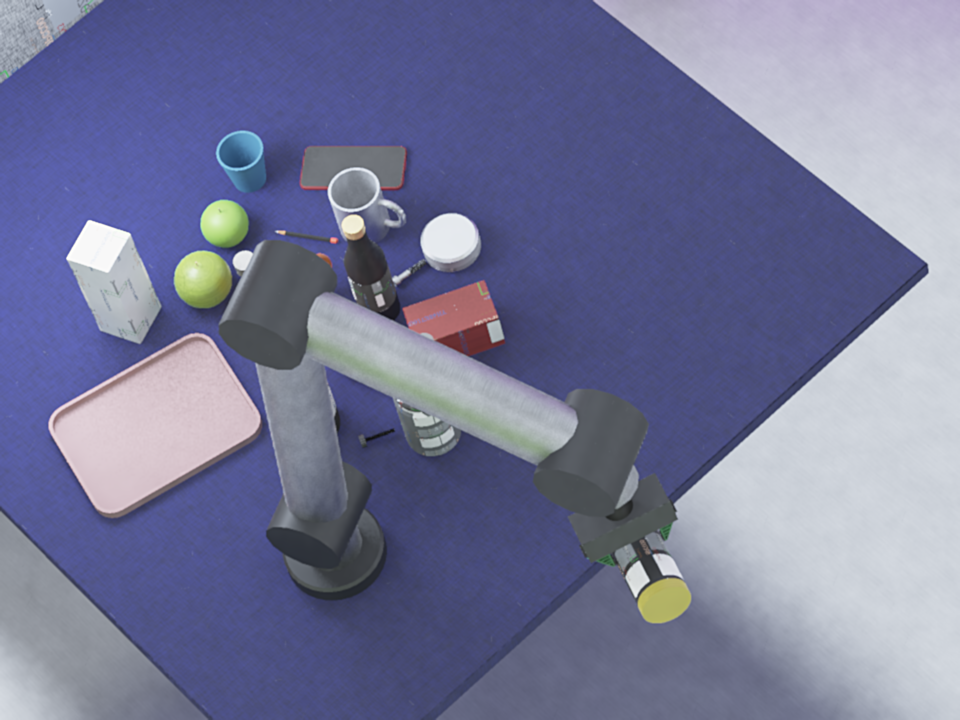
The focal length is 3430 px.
Work out how far the tray is from the camera's viewpoint.
1) 4.97 m
2) 1.99 m
3) 1.26 m
4) 3.15 m
1
Calculate the distance from the mug located at [363, 202] to the cup located at [243, 160].
1) 0.36 m
2) 0.20 m
2
please estimate depth for the bolt located at [408, 273]
1) 5.03 m
2) 2.63 m
1
What's the distance from my viewpoint to the mug located at [363, 202]?
1) 2.80 m
2) 5.10 m
3) 1.54 m
4) 9.29 m
2
